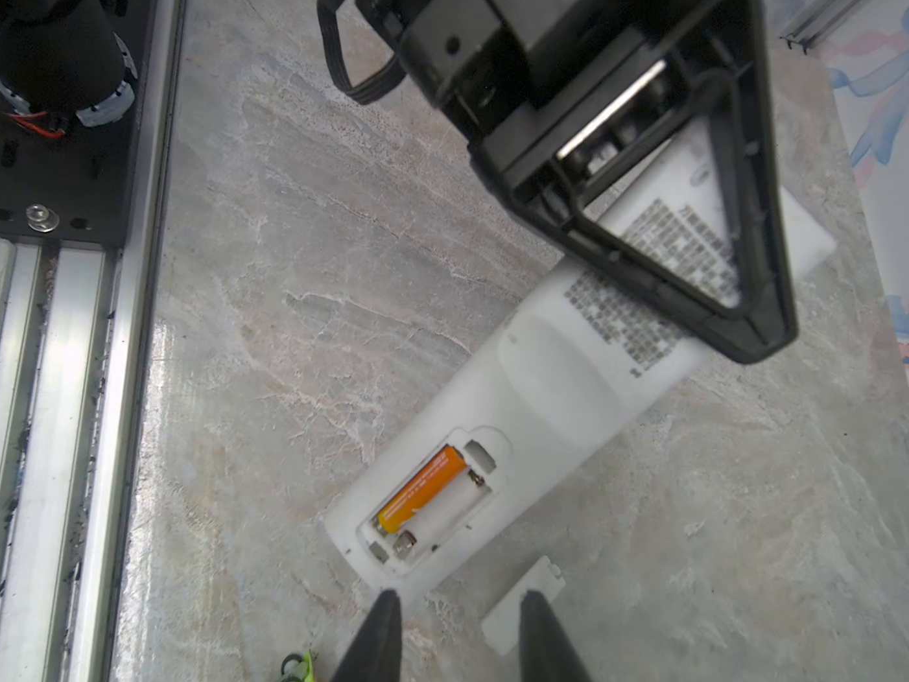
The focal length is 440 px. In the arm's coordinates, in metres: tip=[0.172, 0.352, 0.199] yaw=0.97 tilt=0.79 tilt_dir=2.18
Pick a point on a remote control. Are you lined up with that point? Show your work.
Remote control: pixel (551, 381)
Where the gripper would land if lowered vertically: (389, 564)
Error right in the picture ≈ 0.037 m
Error up in the picture ≈ 0.054 m
Picture right, in the arm's axes = (cos(yaw), sin(yaw)) = (cos(0.97), sin(0.97)) = (0.565, 0.825)
Picture up, in the arm's axes = (-sin(yaw), cos(yaw)) = (-0.825, 0.565)
Move = error right × picture right + error up × picture up = 0.037 × (0.565, 0.825) + 0.054 × (-0.825, 0.565) = (-0.024, 0.061) m
Goal = tip + move = (0.172, 0.352) + (-0.024, 0.061) = (0.148, 0.413) m
Distance to move = √((-0.024)² + 0.061²) = 0.066 m
Lined up (within 0.02 m)? 0.066 ≥ 0.02, so no
